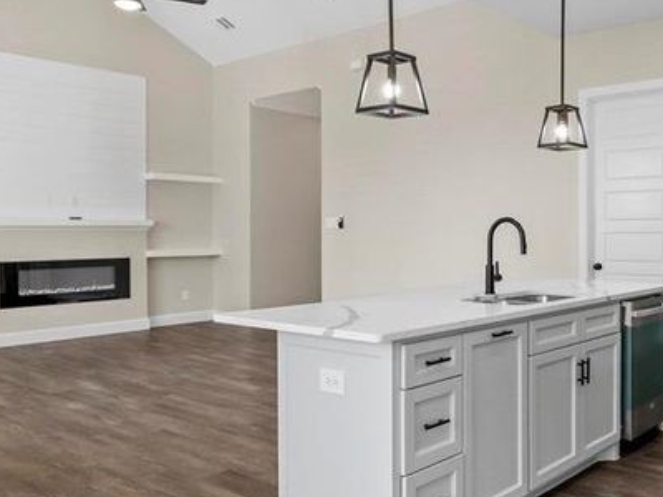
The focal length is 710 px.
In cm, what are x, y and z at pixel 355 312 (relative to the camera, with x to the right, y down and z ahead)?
(11, 24, 277)

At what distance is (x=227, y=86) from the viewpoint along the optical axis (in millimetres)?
9364

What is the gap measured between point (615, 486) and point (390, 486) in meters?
1.37

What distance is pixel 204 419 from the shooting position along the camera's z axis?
4.77 metres

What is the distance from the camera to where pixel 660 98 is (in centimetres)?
510

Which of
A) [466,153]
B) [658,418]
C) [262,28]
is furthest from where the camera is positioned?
[262,28]

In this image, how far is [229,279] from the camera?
9470mm

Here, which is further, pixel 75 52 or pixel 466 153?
pixel 75 52

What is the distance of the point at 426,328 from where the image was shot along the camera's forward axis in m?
2.32

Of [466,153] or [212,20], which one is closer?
[466,153]

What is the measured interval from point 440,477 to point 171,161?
24.2 ft

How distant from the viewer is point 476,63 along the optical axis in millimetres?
6200

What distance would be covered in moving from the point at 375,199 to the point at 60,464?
13.4 feet

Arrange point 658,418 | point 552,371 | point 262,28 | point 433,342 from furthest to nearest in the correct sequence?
point 262,28 > point 658,418 > point 552,371 > point 433,342

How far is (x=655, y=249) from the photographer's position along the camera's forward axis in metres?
5.18

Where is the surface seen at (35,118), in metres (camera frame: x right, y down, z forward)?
(-2.97, -1.38, 8.26)

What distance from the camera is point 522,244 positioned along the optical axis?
307cm

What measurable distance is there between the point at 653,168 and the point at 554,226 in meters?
0.94

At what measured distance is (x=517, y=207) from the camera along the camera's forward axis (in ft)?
19.5

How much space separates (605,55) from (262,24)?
13.3 ft

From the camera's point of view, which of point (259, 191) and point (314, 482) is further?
point (259, 191)

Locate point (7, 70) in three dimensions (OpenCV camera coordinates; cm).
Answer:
(-318, -183, 809)

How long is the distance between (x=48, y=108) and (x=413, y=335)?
7009 millimetres
